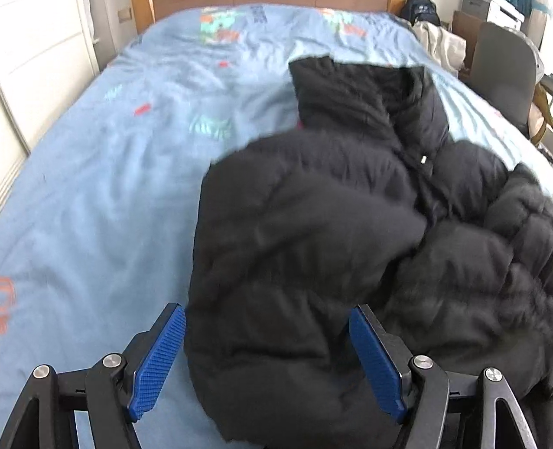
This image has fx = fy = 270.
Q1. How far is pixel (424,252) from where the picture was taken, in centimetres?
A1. 17 cm.

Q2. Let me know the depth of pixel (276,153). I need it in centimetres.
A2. It's about 27 cm away.

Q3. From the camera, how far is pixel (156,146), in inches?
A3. The depth is 15 in.

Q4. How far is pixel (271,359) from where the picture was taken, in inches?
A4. Depth: 6 in.

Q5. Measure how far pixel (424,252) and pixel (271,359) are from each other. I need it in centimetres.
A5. That's roughly 13 cm.

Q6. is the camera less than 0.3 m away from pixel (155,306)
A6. yes

